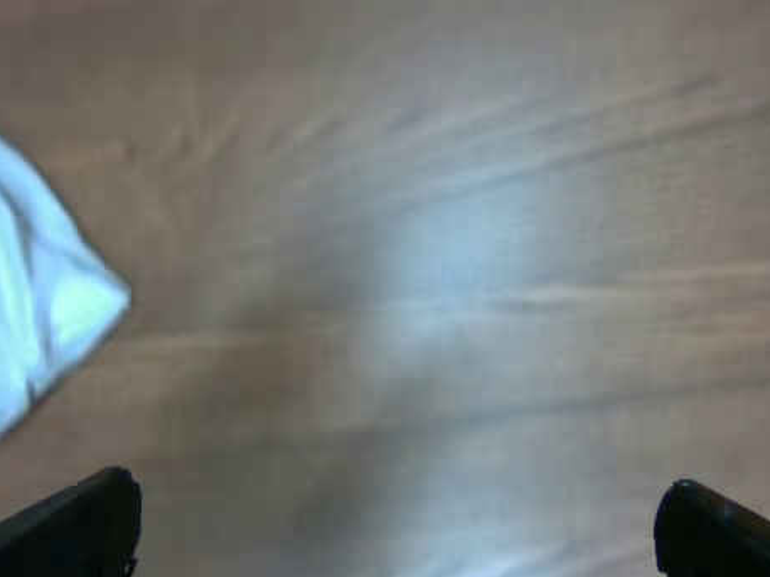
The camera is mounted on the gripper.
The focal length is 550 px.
How far ahead along the tool axis is the cloth at (x=17, y=304) from the TCP? Reply in plain English.
Answer:
184 millimeters or so.
Right or left: which way to slide the gripper toward the cloth at (x=17, y=304)? Reply in plain English.
Answer:
I'm going with left.
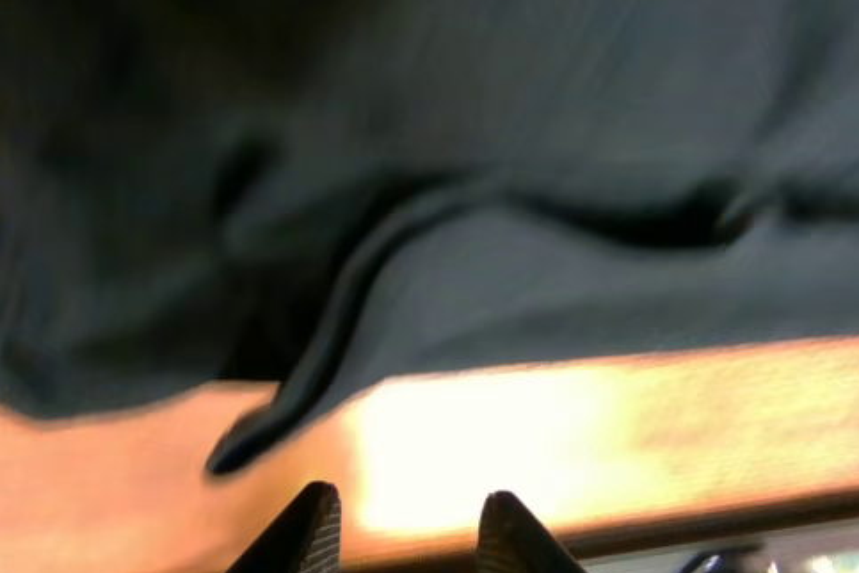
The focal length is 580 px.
How far ahead along the tool axis is the dark cloth at (x=331, y=189) from the TCP? Reply in plain English.
Answer:
76 millimeters or so.
Right or left: which way to slide the gripper toward the dark cloth at (x=331, y=189)? Reply in plain English.
Answer:
I'm going with left.
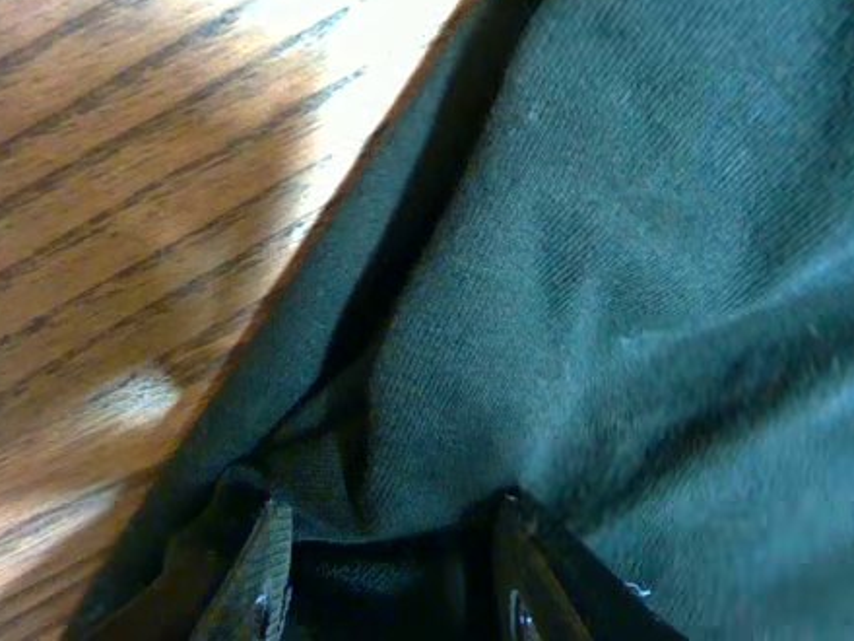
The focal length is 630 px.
How far ahead along the tool axis is the dark cloth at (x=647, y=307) from the TCP? Reply in plain English.
Answer:
17 millimeters or so.
Right or left: which way to slide the gripper toward the dark cloth? Reply in plain English.
Answer:
I'm going with right.
